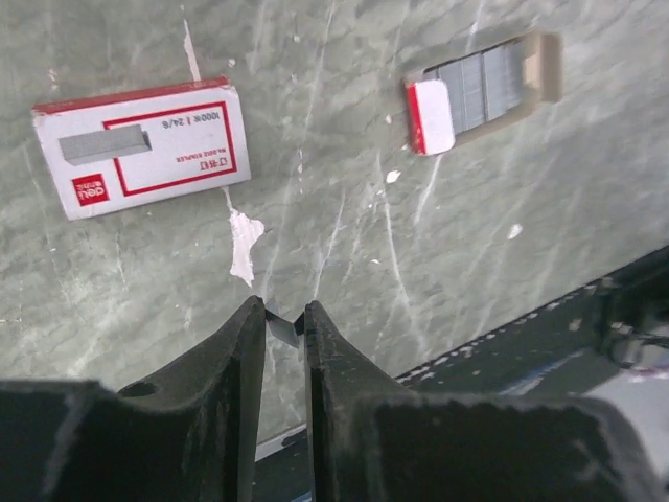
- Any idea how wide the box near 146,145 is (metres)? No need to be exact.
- In reality, the box near 146,145 is 0.04 m wide.
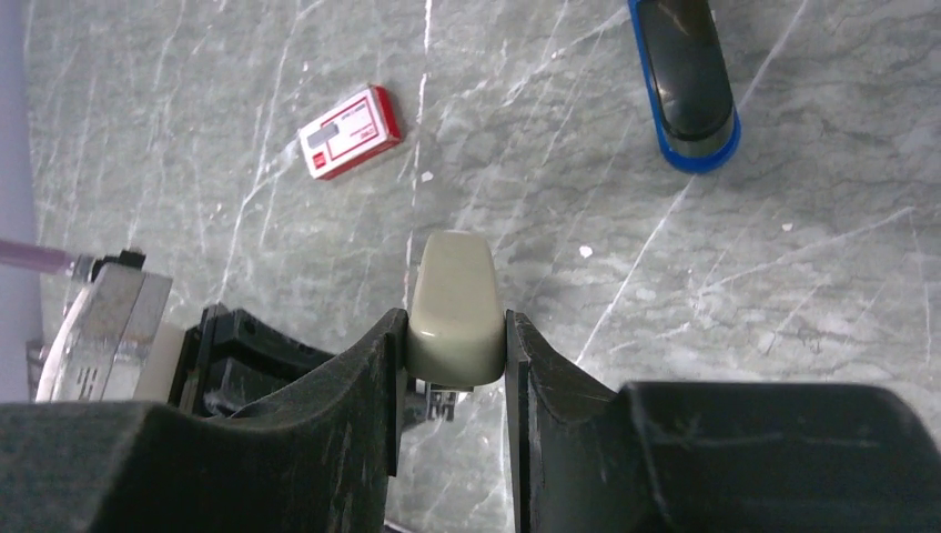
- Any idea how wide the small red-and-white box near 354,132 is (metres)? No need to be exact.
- In reality, the small red-and-white box near 354,132 is 0.04 m wide.
